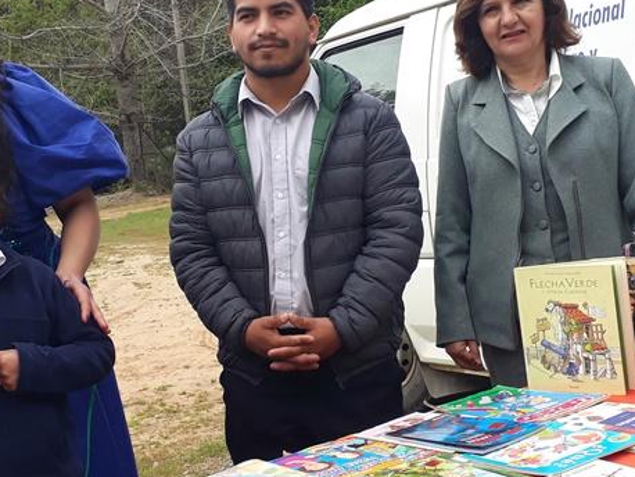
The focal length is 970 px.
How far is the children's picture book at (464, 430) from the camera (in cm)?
201.0
